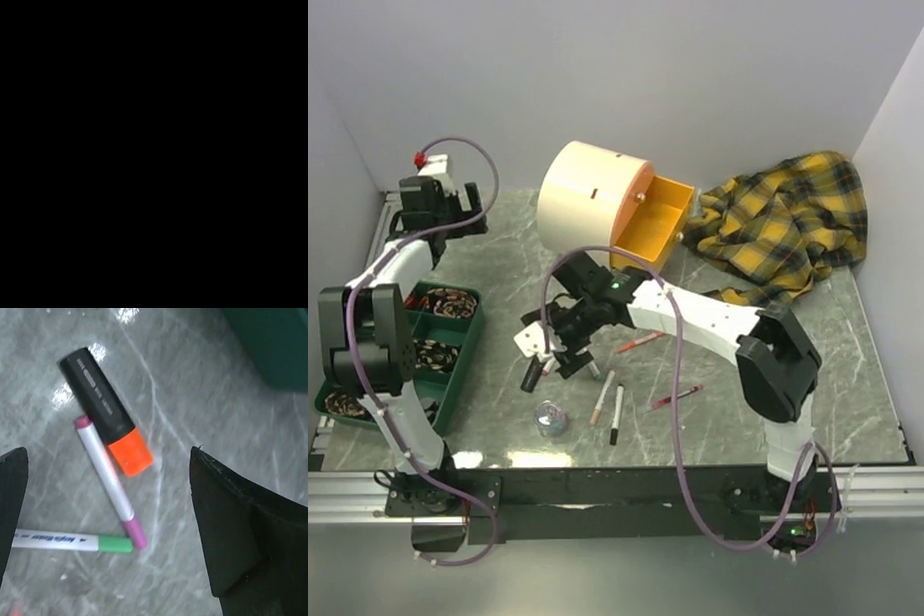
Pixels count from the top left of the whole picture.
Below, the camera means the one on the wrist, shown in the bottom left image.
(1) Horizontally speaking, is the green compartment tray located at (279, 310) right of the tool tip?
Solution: Yep.
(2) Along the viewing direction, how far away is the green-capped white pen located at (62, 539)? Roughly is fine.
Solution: 0.26 meters.
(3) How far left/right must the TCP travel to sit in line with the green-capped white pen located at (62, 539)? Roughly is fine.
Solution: 0.04 meters left.
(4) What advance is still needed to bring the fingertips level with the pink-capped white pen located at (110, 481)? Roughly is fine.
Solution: 0.05 meters.
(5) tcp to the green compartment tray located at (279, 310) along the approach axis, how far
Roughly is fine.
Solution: 0.12 meters.
